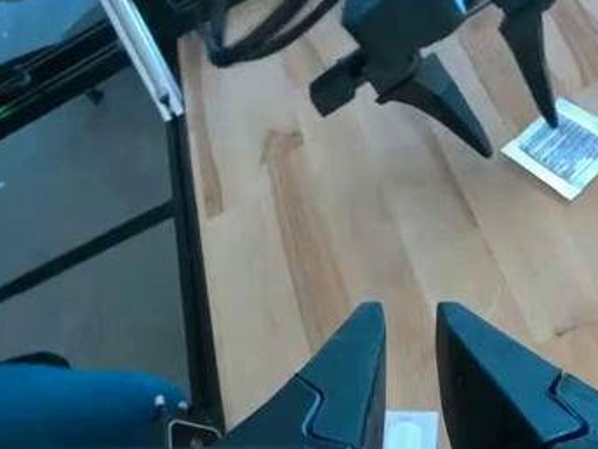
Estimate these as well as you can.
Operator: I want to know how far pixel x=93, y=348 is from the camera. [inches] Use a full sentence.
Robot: In camera coordinates, pixel x=93, y=348 has a depth of 63.4 in.
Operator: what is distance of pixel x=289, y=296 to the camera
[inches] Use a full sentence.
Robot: Pixel x=289, y=296 sits 14.5 in from the camera.
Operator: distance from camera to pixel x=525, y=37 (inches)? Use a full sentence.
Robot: Pixel x=525, y=37 has a depth from the camera of 11.1 in.
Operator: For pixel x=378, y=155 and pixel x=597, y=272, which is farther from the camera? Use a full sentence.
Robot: Measured from the camera, the farther of pixel x=378, y=155 and pixel x=597, y=272 is pixel x=378, y=155.
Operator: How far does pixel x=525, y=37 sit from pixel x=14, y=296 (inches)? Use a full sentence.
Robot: The actual distance between pixel x=14, y=296 and pixel x=525, y=37 is close to 75.8 in.
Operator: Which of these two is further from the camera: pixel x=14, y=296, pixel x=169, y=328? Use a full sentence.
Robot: Measured from the camera, the farther of pixel x=14, y=296 and pixel x=169, y=328 is pixel x=14, y=296.
